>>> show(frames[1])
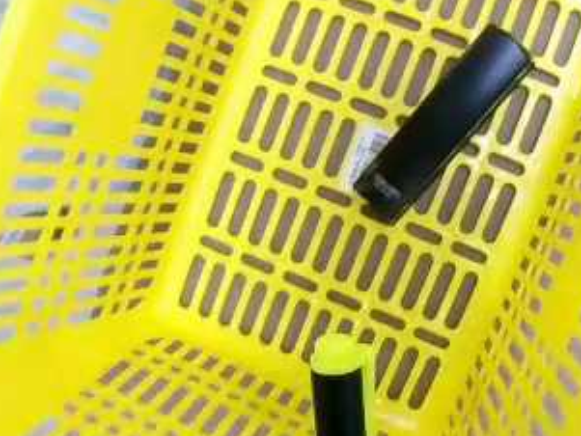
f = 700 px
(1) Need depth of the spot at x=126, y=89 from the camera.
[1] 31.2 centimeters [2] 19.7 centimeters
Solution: [1]
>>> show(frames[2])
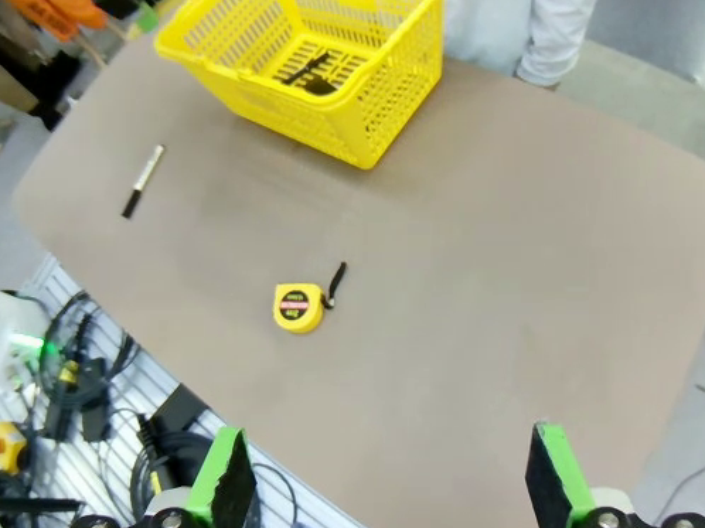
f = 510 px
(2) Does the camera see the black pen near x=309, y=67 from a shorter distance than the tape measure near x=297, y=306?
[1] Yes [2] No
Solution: [2]
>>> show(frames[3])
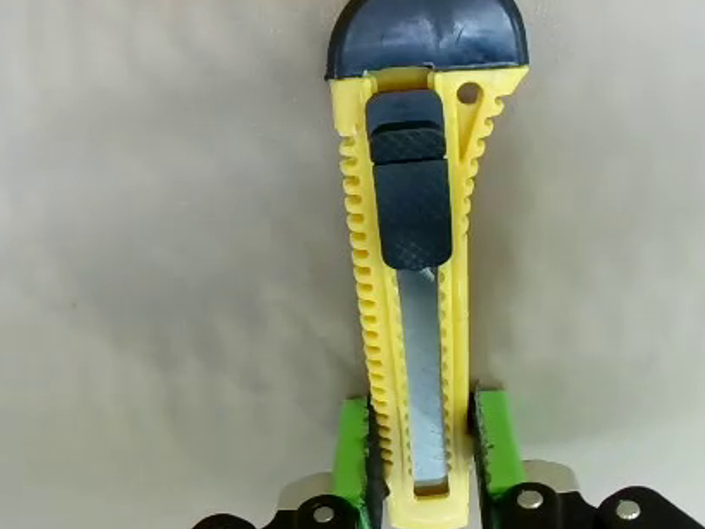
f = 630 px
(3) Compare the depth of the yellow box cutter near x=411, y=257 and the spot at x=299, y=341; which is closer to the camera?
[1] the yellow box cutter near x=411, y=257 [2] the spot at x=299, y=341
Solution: [1]
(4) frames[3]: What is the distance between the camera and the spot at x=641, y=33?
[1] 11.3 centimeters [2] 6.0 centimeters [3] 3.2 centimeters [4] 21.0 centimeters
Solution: [1]
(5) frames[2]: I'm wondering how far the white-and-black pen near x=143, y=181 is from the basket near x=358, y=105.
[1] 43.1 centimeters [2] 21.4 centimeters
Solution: [1]
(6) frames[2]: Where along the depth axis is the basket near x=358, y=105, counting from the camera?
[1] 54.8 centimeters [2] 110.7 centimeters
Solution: [1]
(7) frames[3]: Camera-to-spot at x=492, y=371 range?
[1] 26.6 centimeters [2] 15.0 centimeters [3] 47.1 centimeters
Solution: [2]
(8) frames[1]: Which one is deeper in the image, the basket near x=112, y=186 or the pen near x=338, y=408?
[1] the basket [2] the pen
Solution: [1]
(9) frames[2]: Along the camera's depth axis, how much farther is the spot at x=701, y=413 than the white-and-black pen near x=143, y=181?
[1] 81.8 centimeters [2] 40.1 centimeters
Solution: [2]
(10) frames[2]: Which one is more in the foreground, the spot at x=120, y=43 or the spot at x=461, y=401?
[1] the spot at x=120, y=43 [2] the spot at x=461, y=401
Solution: [2]
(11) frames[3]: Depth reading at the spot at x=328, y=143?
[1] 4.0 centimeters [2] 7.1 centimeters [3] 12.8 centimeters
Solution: [3]
